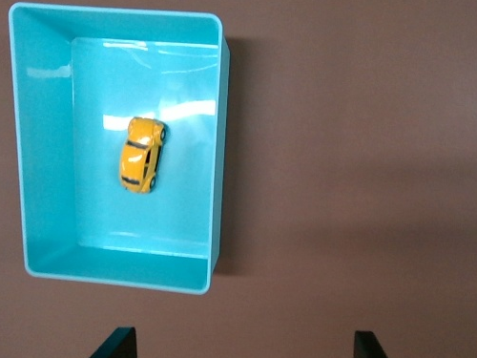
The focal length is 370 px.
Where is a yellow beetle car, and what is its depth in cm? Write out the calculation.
Position in the image: (142, 150)
Edges: (133, 191), (148, 118)
Size in the image = √((148 - 133)² + (191 - 118)²) = 75 px
Physical size ≈ 10.3 cm
Depth = focal length · physical size / size in the image = 370 · 10.3 / 75 = 50.8 cm
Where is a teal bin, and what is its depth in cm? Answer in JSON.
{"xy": [93, 69], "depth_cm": 51.0}
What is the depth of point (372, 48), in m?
0.477
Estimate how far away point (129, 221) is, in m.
0.555
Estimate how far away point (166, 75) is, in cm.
50.5
